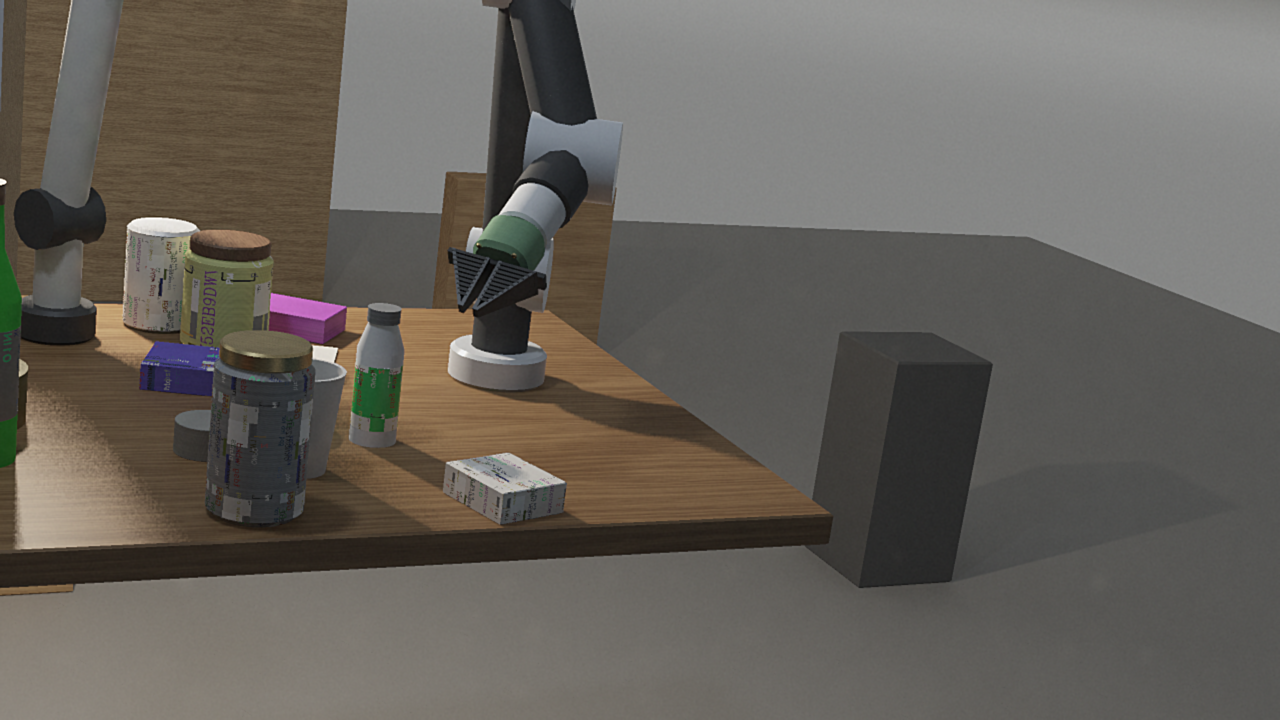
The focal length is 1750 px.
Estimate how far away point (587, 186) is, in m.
1.602
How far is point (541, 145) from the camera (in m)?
1.595
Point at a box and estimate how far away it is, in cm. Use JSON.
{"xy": [179, 369], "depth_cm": 165.7}
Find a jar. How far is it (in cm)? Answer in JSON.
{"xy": [260, 428], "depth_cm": 134.3}
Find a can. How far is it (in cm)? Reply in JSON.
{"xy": [155, 274], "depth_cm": 182.4}
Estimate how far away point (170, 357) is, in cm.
168.2
